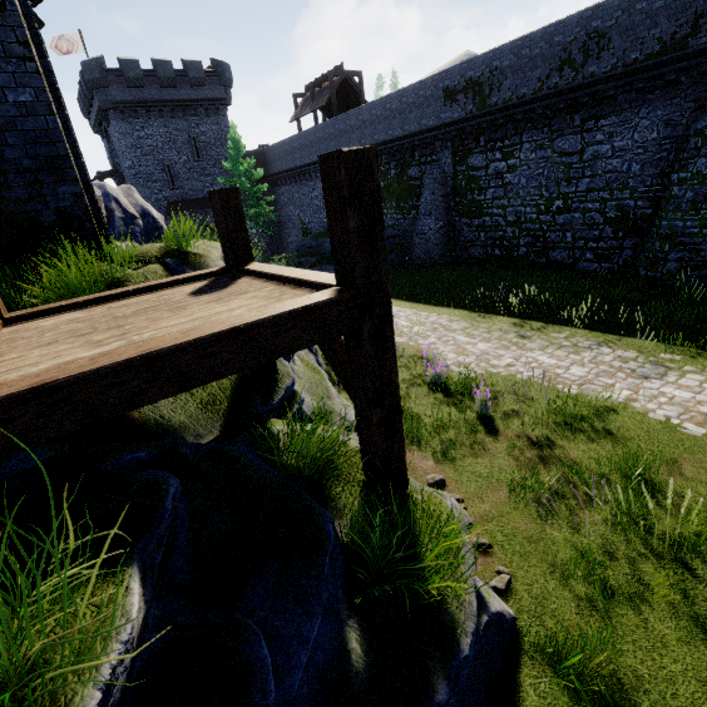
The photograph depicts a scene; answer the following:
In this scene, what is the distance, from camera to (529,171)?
20.5 meters

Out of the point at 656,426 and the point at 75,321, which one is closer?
the point at 75,321

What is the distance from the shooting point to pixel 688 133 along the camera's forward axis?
15091mm

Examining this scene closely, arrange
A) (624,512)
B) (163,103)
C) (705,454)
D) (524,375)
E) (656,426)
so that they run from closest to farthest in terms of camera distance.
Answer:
(624,512) → (705,454) → (656,426) → (524,375) → (163,103)

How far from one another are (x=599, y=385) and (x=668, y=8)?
14.7 m

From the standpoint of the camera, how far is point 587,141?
1811cm

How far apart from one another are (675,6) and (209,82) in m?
33.5

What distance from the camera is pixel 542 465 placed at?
6.96 m

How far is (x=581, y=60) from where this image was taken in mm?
16926

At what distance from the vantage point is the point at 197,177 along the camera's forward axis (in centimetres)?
3640

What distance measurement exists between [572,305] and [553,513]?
411 inches

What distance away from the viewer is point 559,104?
18193 mm

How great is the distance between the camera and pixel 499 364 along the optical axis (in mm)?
10842

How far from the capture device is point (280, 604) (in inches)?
105

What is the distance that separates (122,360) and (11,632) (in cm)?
137

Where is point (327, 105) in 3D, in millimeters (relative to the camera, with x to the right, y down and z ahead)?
(-2392, -22160, 35971)

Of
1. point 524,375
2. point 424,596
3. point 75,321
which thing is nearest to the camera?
point 424,596

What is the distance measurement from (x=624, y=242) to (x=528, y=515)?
16946mm

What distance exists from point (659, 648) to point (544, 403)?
5042 millimetres

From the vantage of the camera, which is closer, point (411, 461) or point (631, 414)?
point (411, 461)

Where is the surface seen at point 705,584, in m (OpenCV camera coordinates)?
(4.03, 2.67, 4.81)

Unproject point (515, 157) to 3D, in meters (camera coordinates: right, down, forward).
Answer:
(8.18, -9.96, 20.85)

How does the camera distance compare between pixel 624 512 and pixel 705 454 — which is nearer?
pixel 624 512
